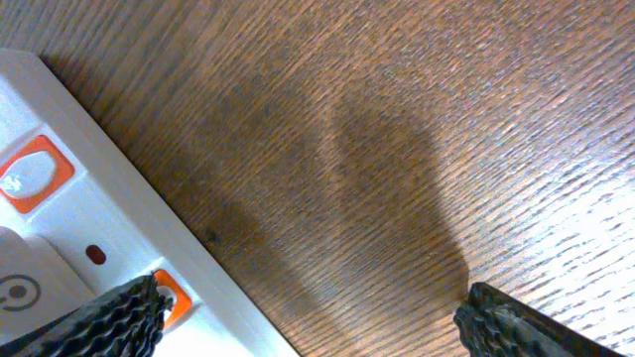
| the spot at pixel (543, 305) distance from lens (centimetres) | 9.5 |
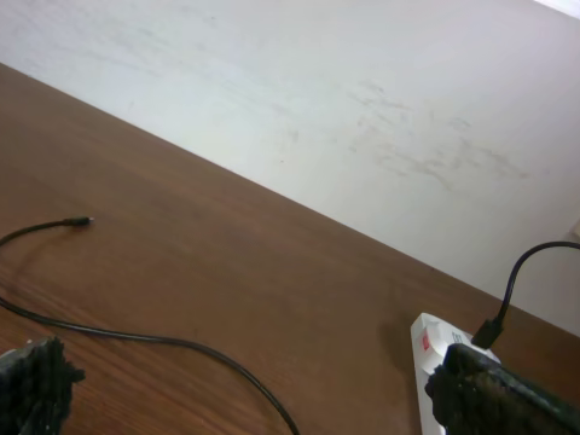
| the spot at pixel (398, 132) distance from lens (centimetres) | 57.9 |
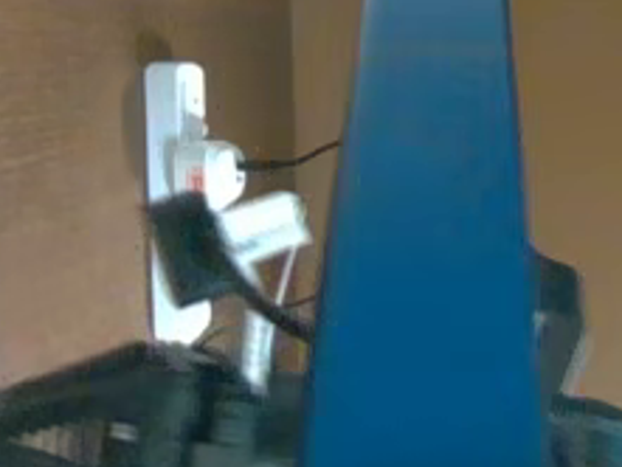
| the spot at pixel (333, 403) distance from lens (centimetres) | 7.6 |
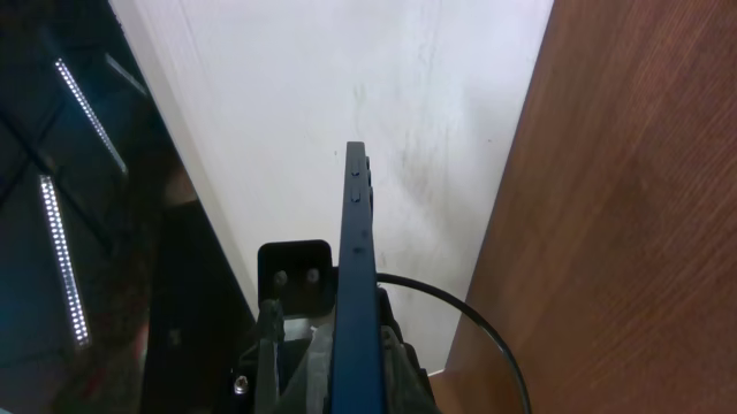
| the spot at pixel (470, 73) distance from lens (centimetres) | 39.4 |
